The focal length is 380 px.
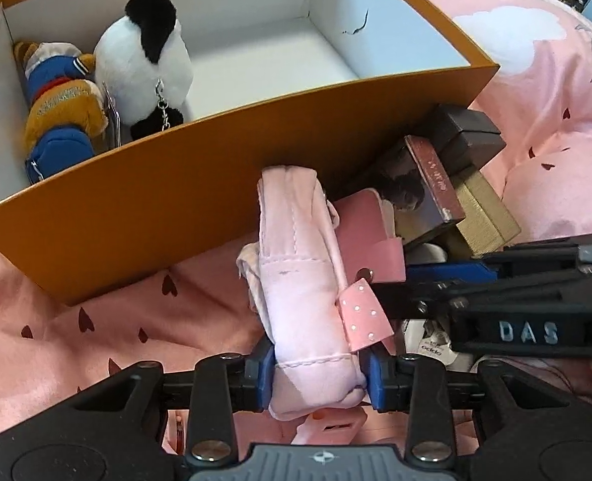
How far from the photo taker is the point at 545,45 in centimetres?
28.8

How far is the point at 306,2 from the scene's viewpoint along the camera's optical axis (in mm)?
342

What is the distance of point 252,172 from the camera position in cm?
18.2

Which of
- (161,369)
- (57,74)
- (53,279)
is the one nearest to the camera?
(161,369)

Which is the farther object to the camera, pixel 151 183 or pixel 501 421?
pixel 151 183

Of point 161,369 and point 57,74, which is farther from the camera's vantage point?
point 57,74

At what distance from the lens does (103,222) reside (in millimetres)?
151

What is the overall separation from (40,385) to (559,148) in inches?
17.01

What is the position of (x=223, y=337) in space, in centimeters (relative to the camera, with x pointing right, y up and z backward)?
(-4.5, -5.9, -22.2)

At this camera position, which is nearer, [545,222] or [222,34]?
[545,222]

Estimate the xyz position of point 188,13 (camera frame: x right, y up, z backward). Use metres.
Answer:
(-0.102, 0.208, -0.289)

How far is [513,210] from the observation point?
27.0 cm

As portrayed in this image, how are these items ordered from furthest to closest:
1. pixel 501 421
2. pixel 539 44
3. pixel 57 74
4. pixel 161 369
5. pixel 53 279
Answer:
pixel 539 44
pixel 57 74
pixel 53 279
pixel 161 369
pixel 501 421

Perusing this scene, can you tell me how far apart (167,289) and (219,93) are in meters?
0.170

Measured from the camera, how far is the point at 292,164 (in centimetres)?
19.4

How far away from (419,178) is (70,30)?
0.968 ft

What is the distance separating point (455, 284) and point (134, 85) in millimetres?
221

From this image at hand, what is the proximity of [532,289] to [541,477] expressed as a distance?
0.277 feet

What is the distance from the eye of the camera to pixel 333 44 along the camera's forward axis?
1.132 ft

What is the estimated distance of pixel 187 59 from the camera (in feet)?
0.761

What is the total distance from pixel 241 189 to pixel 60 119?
0.133 m

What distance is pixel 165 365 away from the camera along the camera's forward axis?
196mm

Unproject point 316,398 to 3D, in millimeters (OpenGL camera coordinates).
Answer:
(6, -53, -119)
